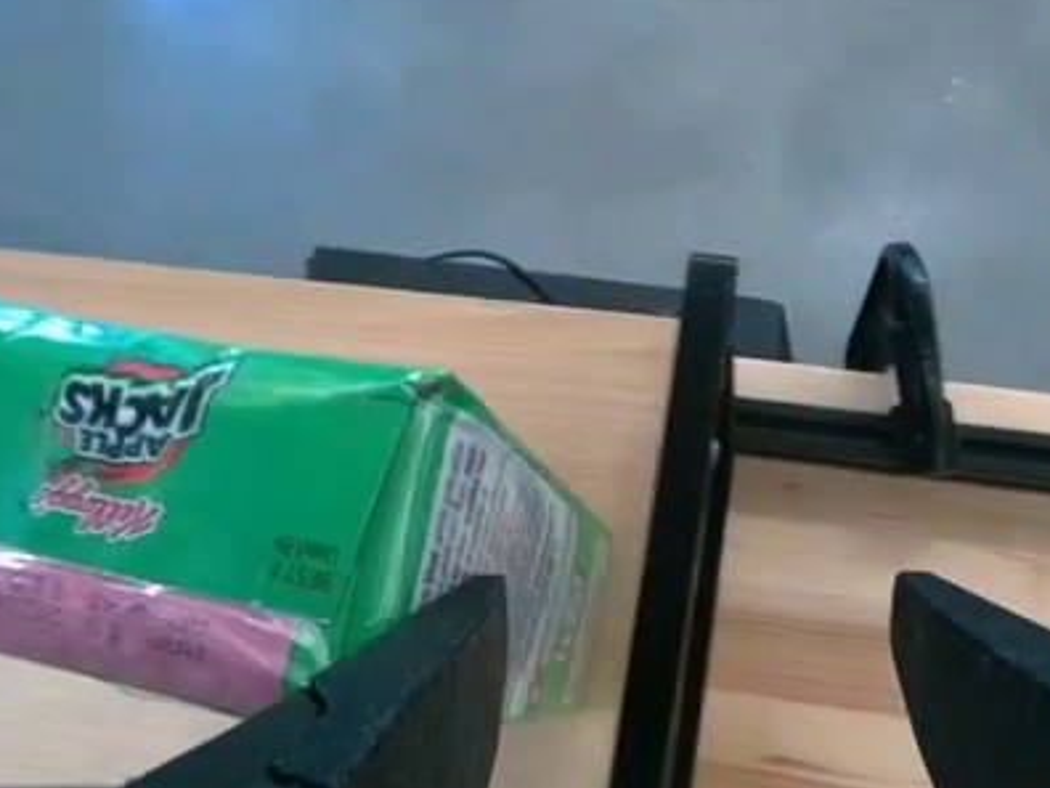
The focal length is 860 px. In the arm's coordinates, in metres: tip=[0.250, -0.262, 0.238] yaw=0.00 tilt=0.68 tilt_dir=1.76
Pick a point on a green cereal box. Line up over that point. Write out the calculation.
Green cereal box: pixel (178, 508)
Going straight down, the gripper lands at: (749, 690)
Gap right in the image ≈ -0.058 m
Gap up in the image ≈ 0.008 m
Image right, in the arm's axes = (cos(yaw), sin(yaw)) = (cos(0.00), sin(0.00)) = (1.000, 0.000)
Image up, in the arm's axes = (-sin(yaw), cos(yaw)) = (0.000, 1.000)
Move = gap right * image right + gap up * image up = -0.058 * (1.000, 0.000) + 0.008 * (0.000, 1.000) = (-0.058, 0.008) m
Goal = tip + move = (0.250, -0.262) + (-0.058, 0.008) = (0.192, -0.254) m
Length of the move = sqrt((-0.058)^2 + 0.008^2) = 0.059 m
Lined up to begin with (within 0.02 m)? 0.059 >= 0.02, so no
